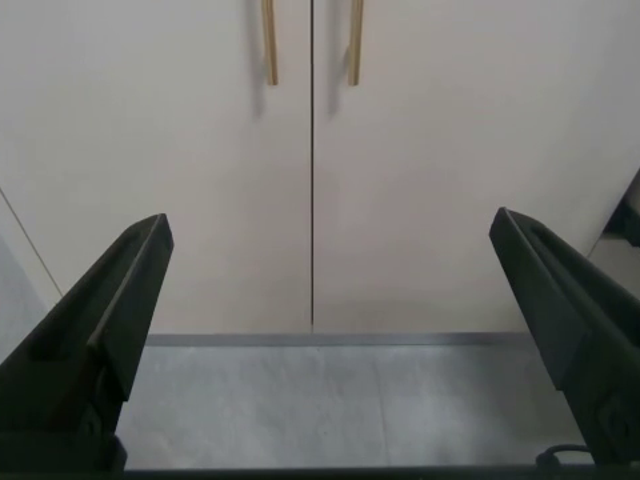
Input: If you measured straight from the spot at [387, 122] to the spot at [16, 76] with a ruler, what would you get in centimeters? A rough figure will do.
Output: 36
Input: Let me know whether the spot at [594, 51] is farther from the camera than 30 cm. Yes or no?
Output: Yes.
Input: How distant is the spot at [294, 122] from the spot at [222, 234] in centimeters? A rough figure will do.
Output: 17
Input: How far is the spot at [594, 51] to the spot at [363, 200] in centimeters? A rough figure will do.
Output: 26
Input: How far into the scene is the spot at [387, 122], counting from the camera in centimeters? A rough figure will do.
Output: 45
